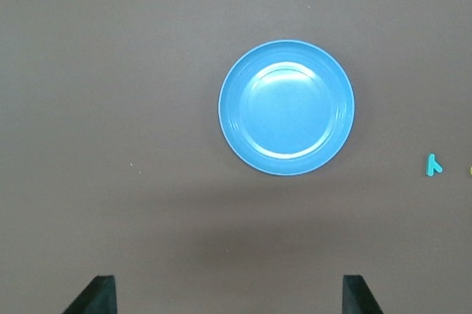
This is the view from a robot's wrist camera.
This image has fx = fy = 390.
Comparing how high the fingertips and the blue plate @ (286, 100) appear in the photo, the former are lower.
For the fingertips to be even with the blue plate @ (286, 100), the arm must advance 0.42 m.
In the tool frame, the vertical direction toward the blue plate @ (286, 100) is up.
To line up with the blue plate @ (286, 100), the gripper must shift right.
